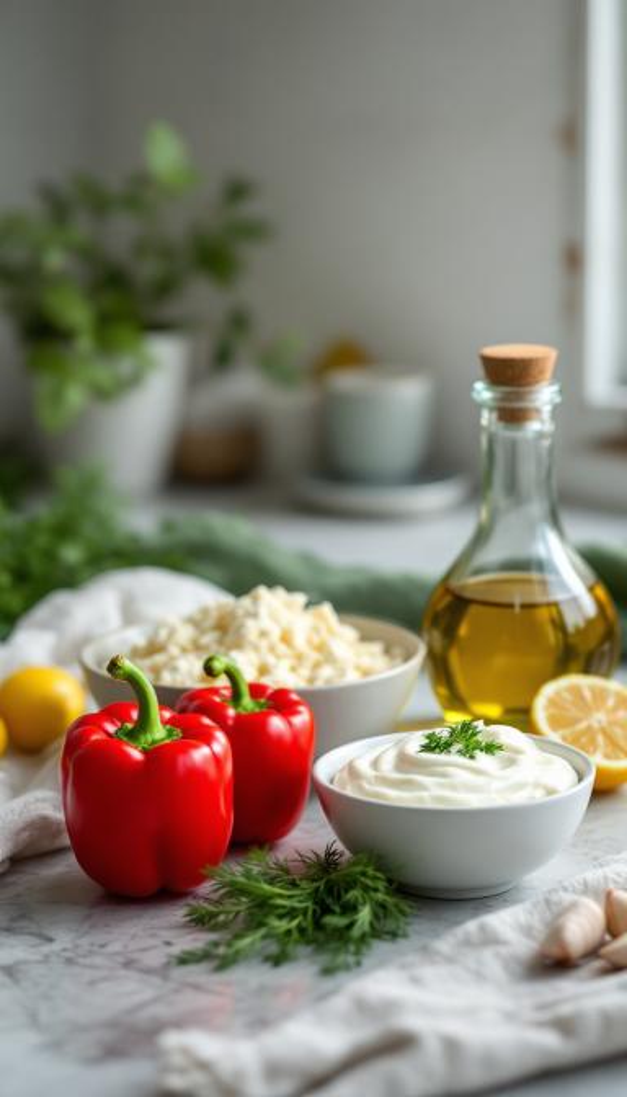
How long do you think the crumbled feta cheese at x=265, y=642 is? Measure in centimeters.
About 14.3 centimeters.
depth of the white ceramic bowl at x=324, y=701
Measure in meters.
The depth is 1.209 meters.
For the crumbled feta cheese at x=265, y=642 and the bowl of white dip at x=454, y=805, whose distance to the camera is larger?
My answer is the crumbled feta cheese.
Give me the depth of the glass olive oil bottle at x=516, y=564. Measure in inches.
50.2 inches.
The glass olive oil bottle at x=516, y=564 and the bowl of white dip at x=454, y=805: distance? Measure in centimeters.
~24.6 centimeters
